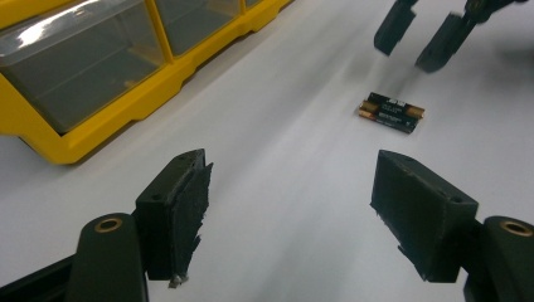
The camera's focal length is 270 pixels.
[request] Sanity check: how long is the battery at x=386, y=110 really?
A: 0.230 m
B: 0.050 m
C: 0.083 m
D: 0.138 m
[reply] B
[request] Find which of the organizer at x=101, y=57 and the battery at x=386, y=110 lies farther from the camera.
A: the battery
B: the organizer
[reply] A
